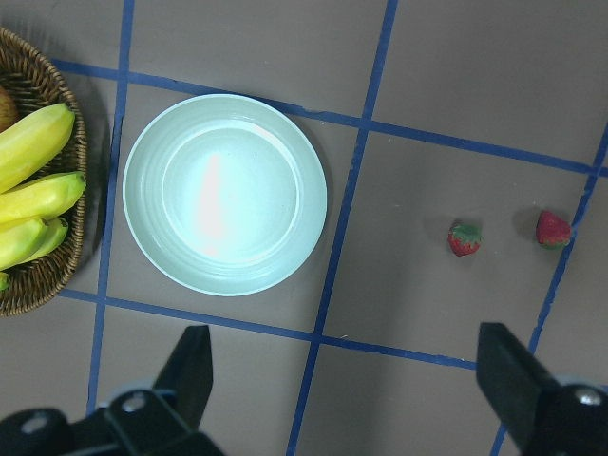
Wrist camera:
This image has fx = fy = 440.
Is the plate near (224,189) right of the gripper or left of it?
left
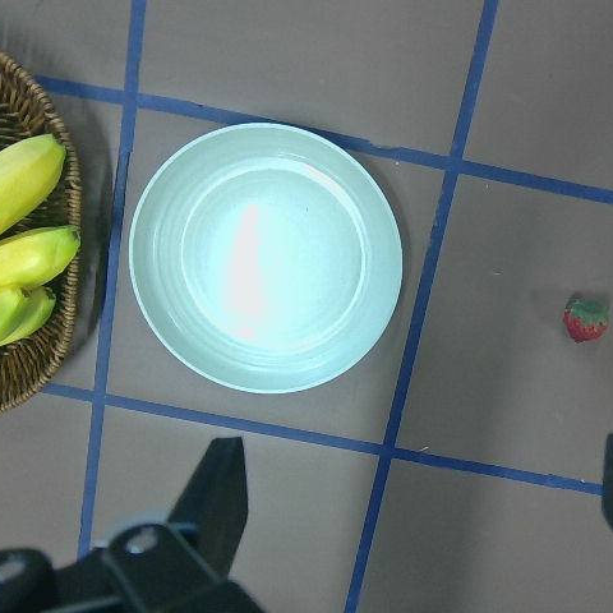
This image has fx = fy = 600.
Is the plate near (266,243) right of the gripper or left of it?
left
